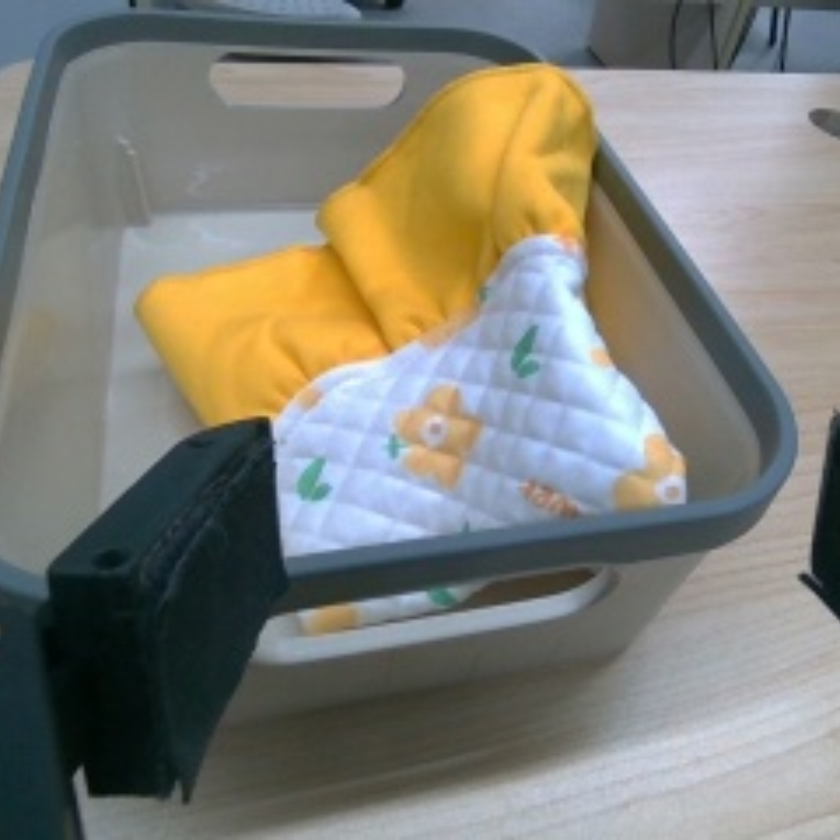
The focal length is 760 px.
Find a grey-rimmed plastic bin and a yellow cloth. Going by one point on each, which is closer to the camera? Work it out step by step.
Grey-rimmed plastic bin: at (173, 176), depth ≈ 33.9 cm
Yellow cloth: at (477, 183), depth ≈ 24.0 cm
Depths: 24.0 < 33.9
Answer: yellow cloth
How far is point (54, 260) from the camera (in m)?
0.233
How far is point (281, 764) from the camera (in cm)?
20.5
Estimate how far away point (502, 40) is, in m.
0.335
